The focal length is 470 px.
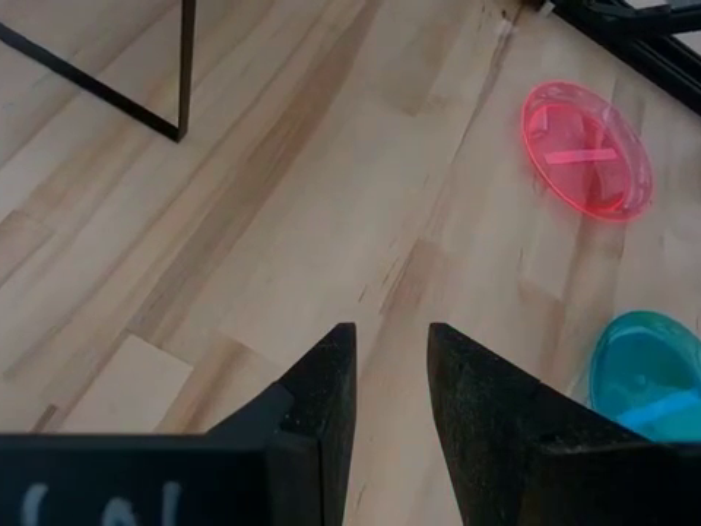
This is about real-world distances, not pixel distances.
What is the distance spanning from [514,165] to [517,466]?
0.411 meters

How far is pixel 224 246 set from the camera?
31.4 centimetres

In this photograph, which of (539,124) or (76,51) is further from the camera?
(539,124)

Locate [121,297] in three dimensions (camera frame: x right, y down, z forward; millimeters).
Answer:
(-136, 20, 282)

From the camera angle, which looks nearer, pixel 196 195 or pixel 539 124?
pixel 196 195

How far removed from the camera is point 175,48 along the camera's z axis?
0.360m

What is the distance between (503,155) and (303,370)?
1.319 ft

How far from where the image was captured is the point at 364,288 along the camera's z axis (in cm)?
33.7

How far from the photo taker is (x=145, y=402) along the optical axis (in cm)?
26.5

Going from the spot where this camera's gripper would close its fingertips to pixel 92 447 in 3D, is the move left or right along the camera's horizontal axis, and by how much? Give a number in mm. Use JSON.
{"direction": "left", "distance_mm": 30}

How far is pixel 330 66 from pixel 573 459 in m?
0.404

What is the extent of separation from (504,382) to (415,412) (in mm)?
255

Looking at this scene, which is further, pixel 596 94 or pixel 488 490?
pixel 596 94

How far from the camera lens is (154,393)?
268 millimetres

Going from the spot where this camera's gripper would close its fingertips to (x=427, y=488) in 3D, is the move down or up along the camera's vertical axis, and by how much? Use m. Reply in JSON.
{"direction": "down", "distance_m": 0.124}

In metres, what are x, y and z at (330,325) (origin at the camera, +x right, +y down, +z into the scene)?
(-0.013, 0.042, 0.319)

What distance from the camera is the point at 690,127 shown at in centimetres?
56.0

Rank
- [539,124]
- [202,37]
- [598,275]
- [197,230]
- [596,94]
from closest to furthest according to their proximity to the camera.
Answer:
[197,230]
[202,37]
[598,275]
[539,124]
[596,94]

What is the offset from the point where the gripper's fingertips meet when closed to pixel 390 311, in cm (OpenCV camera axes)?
(1.7, 1.5, 22.8)

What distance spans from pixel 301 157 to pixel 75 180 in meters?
0.152

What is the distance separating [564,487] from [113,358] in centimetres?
27.0

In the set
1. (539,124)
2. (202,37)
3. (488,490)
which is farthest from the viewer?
(539,124)

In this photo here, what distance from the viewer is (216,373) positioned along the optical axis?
28.4 cm

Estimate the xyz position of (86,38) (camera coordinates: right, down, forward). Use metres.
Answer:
(-0.188, -0.160, 0.338)

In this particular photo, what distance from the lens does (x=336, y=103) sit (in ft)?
1.287

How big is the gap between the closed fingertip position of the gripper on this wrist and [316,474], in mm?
56

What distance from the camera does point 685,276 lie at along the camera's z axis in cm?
45.7
